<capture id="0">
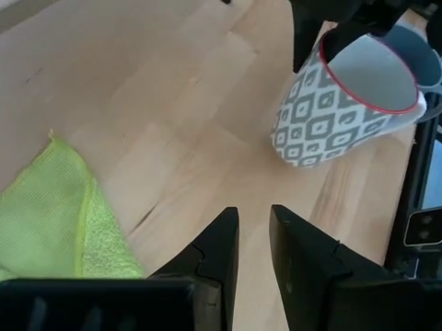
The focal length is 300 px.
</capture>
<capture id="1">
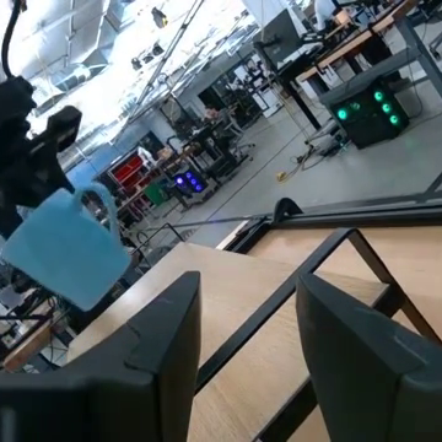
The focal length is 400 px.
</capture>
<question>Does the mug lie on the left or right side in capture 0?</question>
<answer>right</answer>
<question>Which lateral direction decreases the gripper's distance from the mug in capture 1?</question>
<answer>left</answer>
